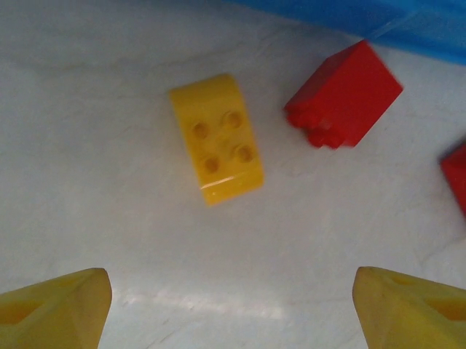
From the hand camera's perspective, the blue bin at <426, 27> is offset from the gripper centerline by 8 cm up.
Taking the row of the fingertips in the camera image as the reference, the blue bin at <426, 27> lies above it.
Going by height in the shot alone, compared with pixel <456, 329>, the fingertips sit higher.
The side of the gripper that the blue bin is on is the right.
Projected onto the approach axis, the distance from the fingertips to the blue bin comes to 7 cm.
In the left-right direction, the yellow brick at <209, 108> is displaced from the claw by 1 cm left.
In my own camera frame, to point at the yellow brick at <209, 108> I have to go up.
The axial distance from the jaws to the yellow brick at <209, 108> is 6 cm.
